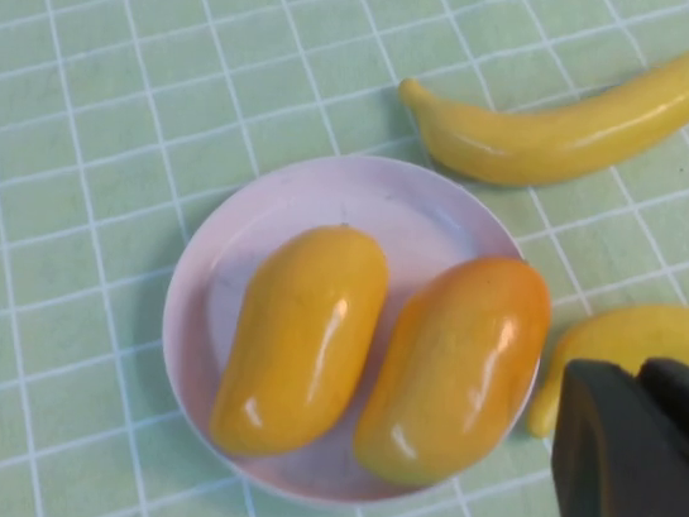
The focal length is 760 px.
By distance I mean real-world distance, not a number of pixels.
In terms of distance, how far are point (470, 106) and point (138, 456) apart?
255 millimetres

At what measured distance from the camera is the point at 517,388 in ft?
1.107

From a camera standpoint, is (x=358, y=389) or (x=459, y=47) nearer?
(x=358, y=389)

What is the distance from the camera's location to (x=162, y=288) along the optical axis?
414 mm

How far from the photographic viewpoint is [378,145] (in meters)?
0.449

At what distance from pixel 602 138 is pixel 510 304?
0.125m

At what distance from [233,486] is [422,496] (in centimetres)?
9.1

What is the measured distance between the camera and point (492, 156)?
0.409 m

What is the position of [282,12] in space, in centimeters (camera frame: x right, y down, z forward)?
(-4.0, -15.9, 49.4)

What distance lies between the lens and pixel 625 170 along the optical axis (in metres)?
0.434

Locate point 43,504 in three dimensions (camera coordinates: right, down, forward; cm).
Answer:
(-14.4, 11.8, 36.7)

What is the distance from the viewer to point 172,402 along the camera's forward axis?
0.387 meters

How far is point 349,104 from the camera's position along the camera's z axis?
46.2cm

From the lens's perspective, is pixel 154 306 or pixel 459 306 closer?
pixel 459 306

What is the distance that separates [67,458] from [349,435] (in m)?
0.139

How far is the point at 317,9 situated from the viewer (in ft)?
1.622

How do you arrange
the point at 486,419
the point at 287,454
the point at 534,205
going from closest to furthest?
the point at 486,419 < the point at 287,454 < the point at 534,205

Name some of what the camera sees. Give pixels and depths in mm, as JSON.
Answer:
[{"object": "pink plate", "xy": [415, 218], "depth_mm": 425}]
